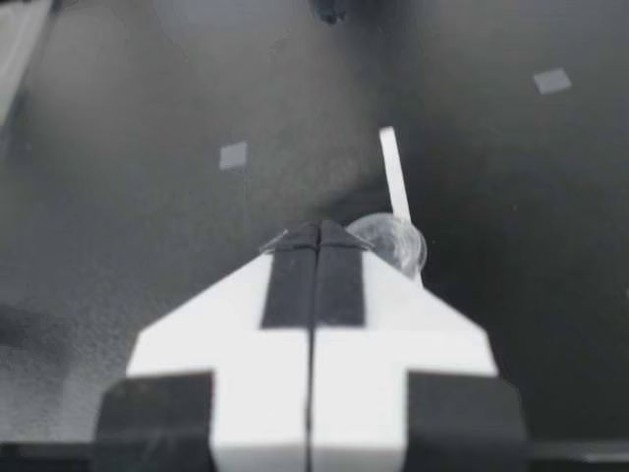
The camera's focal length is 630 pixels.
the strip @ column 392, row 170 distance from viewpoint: 38.1 cm.
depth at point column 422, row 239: 34.4 cm.
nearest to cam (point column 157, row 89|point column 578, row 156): Point column 578, row 156.
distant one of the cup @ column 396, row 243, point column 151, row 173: Point column 151, row 173.
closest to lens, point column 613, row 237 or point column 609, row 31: Point column 613, row 237.
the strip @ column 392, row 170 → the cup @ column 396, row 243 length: 6.1 cm.
